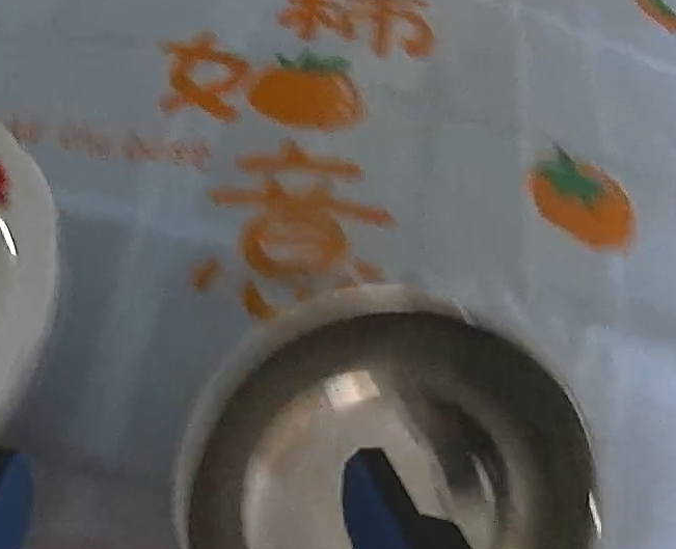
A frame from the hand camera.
the steel bowl @ [306, 524] depth	203mm
real distance pixel [535, 460] to the steel bowl @ [306, 524]	79mm
est. distance pixel [383, 396] to pixel [306, 141]	135mm
sensor-to-pixel [535, 460] distance	191mm
